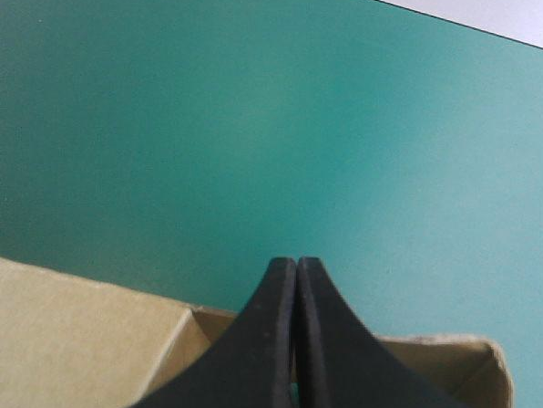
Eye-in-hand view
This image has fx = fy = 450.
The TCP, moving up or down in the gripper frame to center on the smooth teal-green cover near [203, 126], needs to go 4 centimeters down.
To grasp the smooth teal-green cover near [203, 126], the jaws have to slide left.
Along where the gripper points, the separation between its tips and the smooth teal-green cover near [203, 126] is 33 centimeters.
